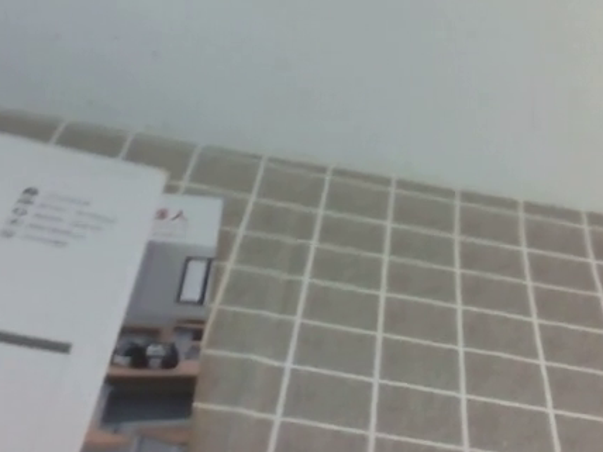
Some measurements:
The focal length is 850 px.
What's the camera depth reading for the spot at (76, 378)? 413 mm
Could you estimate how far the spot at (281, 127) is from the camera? 626 mm
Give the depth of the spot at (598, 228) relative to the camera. 626 mm
